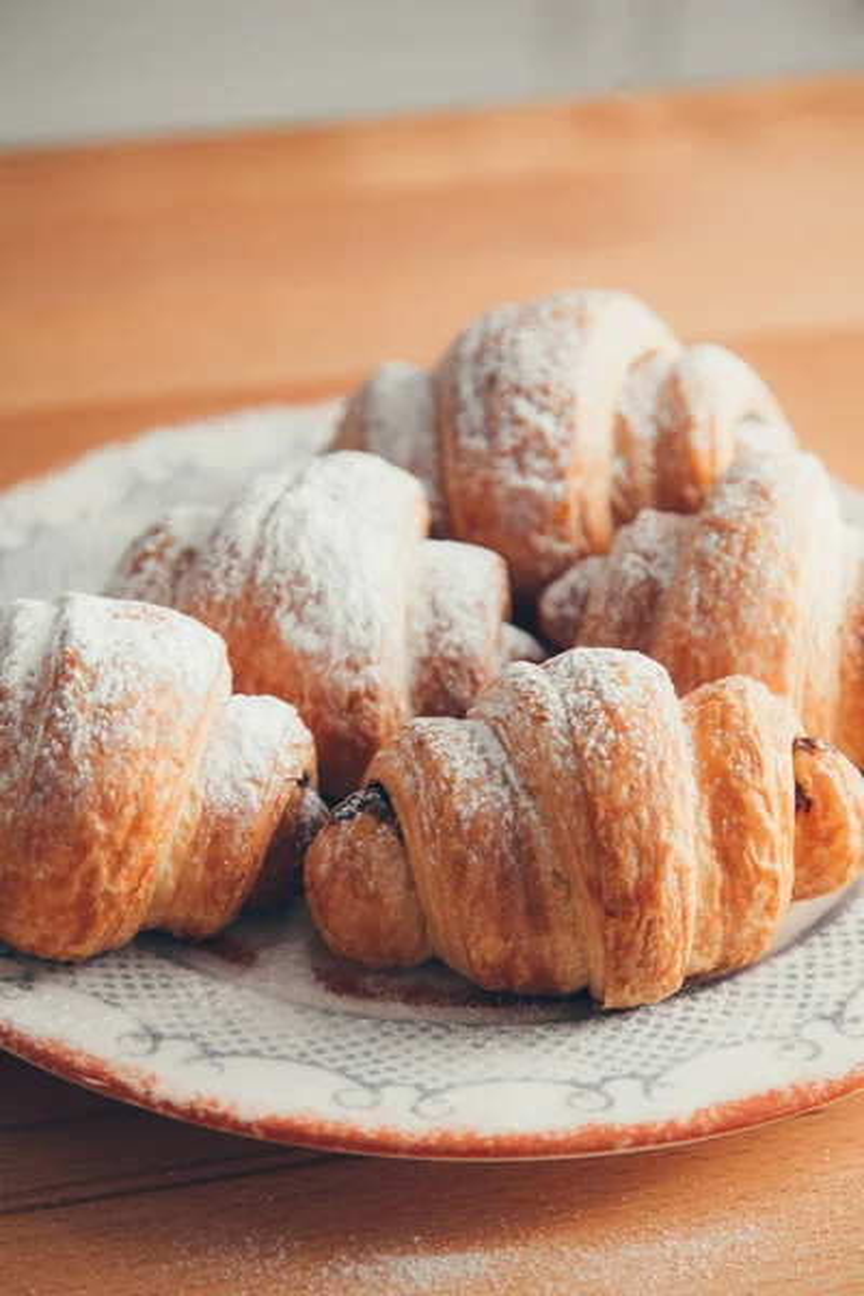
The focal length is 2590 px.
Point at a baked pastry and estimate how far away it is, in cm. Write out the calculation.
Position in the image: (564, 428)
Edges: (335, 446), (776, 407)
Size in the image = √((776 - 335)² + (446 - 407)²) = 443 px
True size ≈ 10.5 cm
Distance from the camera = focal length × true size / size in the image = 2590 × 10.5 / 443 = 61.4 cm
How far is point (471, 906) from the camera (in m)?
0.510
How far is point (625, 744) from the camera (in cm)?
50.6
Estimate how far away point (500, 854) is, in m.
0.509
